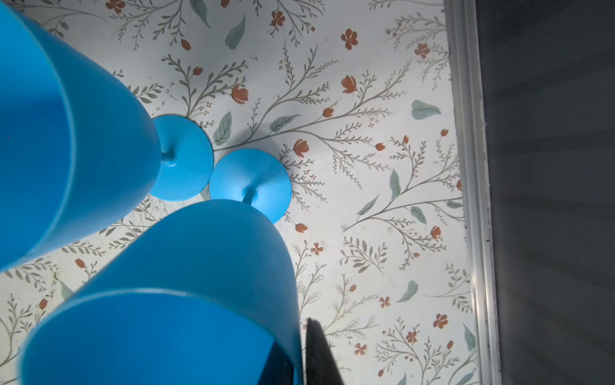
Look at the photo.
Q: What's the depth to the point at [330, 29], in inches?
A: 9.3 in.
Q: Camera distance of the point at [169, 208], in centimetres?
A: 22.9 cm.
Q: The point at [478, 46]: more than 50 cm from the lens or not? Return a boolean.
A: False
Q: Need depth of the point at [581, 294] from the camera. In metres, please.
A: 0.234 m.
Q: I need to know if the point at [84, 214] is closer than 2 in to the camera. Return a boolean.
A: False
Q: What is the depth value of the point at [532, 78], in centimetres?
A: 24.9 cm.
